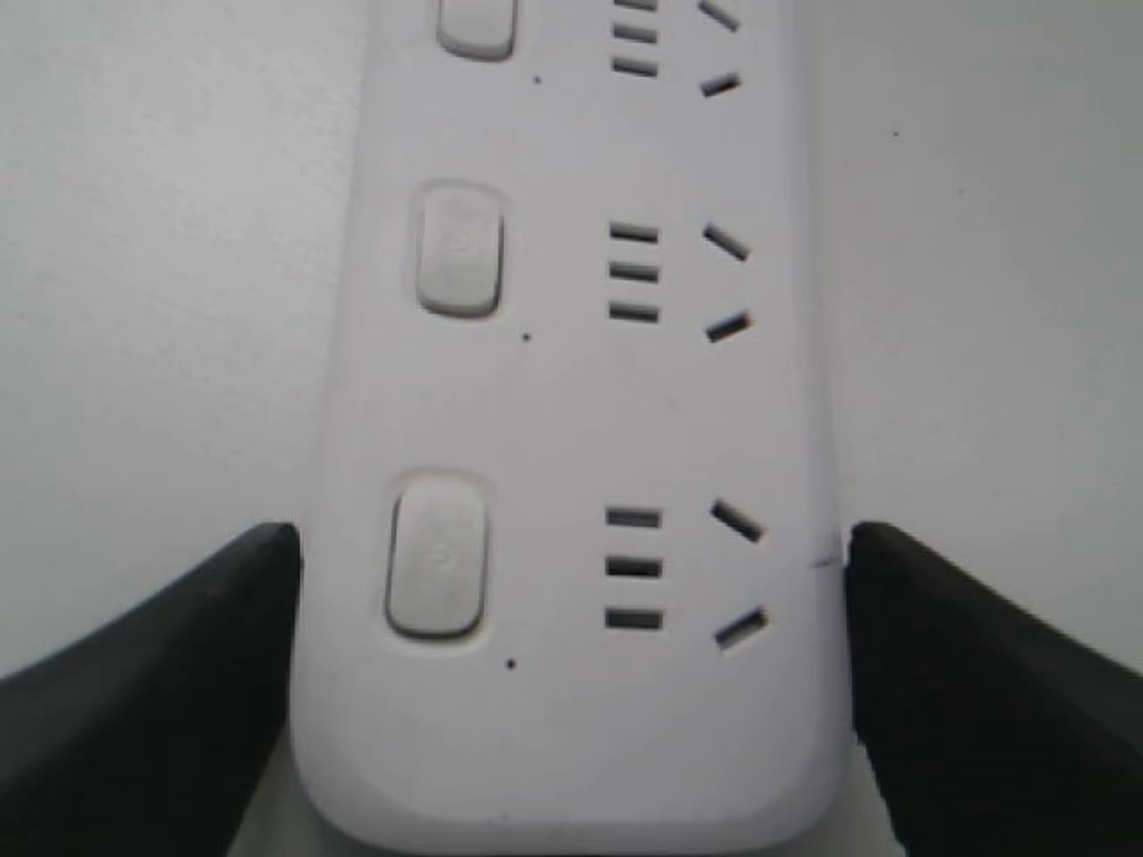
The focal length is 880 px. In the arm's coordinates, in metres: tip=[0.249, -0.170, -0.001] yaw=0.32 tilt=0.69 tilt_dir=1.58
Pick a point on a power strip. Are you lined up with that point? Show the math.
Power strip: pixel (572, 413)
Going straight down, the gripper lands at: (580, 623)
Error right in the picture ≈ -0.004 m
Error up in the picture ≈ 0.026 m
Picture right, in the arm's axes = (cos(yaw), sin(yaw)) = (cos(0.32), sin(0.32)) = (0.949, 0.315)
Picture up, in the arm's axes = (-sin(yaw), cos(yaw)) = (-0.315, 0.949)
Move = error right × picture right + error up × picture up = -0.004 × (0.949, 0.315) + 0.026 × (-0.315, 0.949) = (-0.012, 0.023) m
New position = tip + move = (0.249, -0.170) + (-0.012, 0.023) = (0.237, -0.147) m
Length of the move = √((-0.012)² + 0.023²) = 0.026 m
Lined up (within 0.02 m)? 0.026 ≥ 0.02, so no
